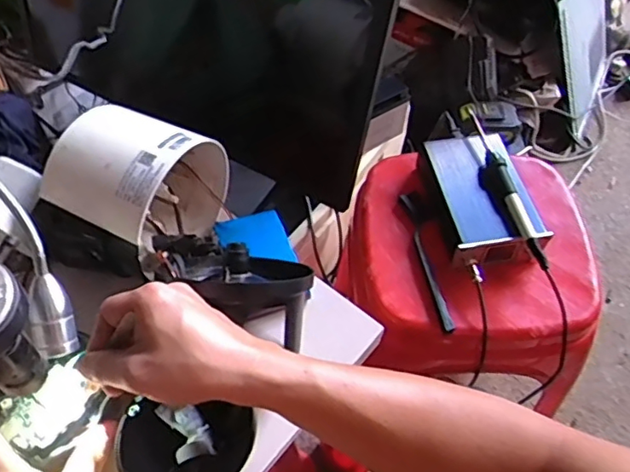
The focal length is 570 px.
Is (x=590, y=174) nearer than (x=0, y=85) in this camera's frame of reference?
No

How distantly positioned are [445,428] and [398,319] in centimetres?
21.2

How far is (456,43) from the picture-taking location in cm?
112.5

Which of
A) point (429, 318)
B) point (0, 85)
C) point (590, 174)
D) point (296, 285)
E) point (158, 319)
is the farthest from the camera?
point (590, 174)

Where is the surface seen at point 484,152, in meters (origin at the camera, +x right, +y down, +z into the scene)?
(0.192, -0.094, 0.636)

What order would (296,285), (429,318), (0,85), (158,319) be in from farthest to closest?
(0,85) → (429,318) → (296,285) → (158,319)

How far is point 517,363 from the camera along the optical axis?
60.4 centimetres

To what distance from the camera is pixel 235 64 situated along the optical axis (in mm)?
1285

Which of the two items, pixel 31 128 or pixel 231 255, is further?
pixel 31 128

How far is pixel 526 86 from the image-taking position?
1.147 m

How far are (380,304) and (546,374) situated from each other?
8.21 inches

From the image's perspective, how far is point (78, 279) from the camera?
0.540 m

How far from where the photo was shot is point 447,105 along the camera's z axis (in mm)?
1116

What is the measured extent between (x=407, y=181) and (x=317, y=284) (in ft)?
0.687

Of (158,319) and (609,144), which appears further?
(609,144)

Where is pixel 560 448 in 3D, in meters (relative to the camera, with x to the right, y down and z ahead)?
(0.159, 0.138, 0.364)

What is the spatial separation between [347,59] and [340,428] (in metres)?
0.497

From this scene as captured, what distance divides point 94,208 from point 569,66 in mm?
1065

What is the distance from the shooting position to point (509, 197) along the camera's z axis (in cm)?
59.5

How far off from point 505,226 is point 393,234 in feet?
0.398

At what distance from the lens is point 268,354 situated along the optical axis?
378 millimetres

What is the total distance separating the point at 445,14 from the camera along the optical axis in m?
1.136

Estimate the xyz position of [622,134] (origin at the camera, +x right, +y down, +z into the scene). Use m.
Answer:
(0.716, -0.237, 1.299)
